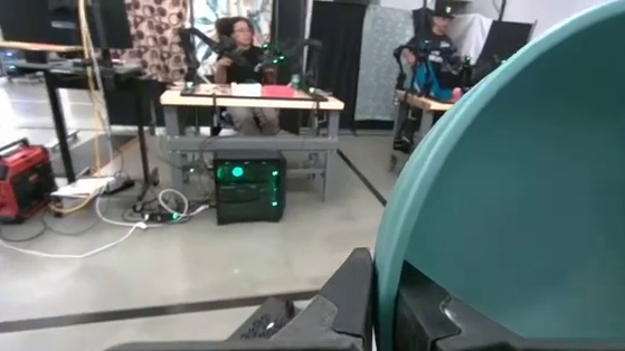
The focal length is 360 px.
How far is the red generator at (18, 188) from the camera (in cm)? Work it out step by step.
Real size: about 46.9 cm
Edges: (5, 145), (27, 216)
Size in pixels = sqrt((27 - 5)^2 + (216 - 145)^2) = 74 px
Distance from the camera = focal length * real size / size in pixels = 360 * 46.9 / 74 = 228.2 cm
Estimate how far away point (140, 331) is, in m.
1.54
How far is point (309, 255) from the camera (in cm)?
217.8
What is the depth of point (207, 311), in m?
1.69
